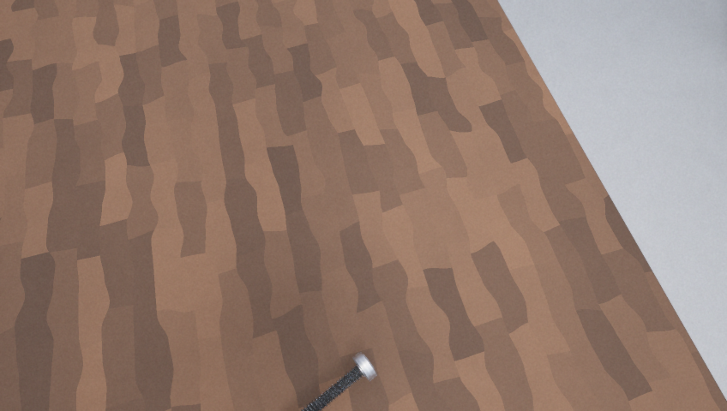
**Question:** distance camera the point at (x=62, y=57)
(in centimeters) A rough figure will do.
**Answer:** 25 centimeters

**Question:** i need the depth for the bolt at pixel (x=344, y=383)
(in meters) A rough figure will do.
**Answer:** 0.17 meters

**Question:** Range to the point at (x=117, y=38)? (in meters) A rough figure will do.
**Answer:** 0.26 meters

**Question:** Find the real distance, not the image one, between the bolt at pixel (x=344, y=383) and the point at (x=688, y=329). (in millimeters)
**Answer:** 1129 millimeters

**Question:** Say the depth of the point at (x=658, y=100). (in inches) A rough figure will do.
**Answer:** 50 inches

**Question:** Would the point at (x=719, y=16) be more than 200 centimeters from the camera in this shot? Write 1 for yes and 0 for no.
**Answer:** 0

